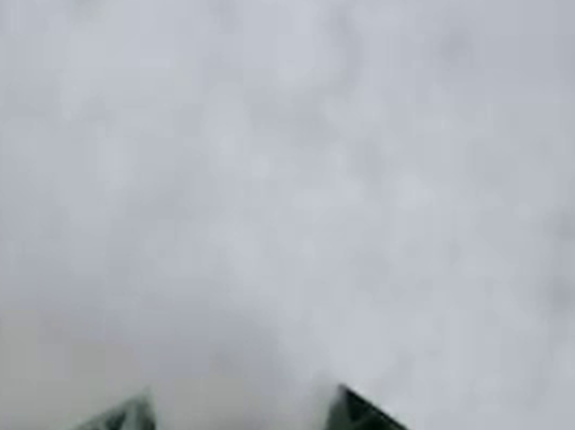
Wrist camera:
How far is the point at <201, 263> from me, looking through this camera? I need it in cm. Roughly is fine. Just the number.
14

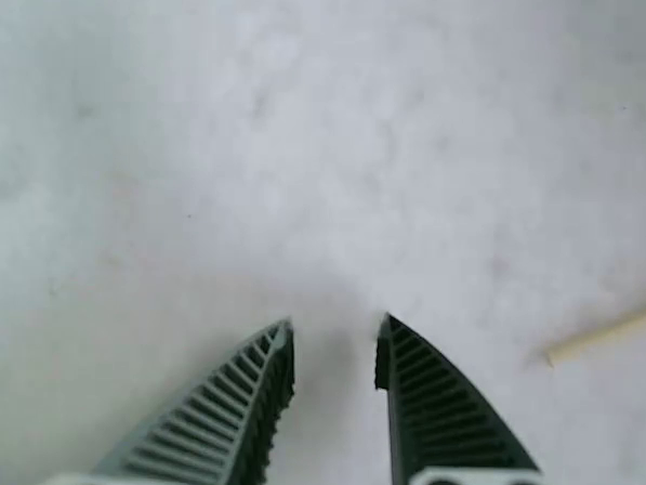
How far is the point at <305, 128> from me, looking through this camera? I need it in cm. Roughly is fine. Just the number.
15

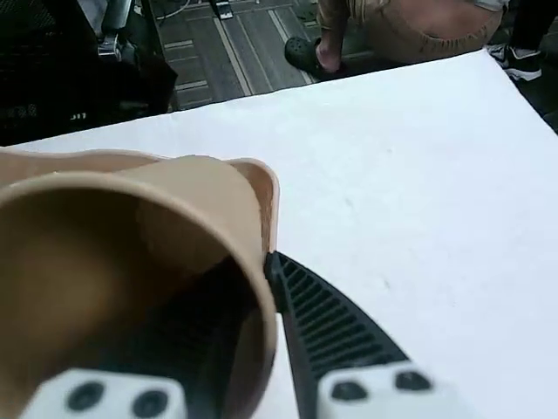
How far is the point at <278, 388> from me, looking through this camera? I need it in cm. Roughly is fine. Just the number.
28

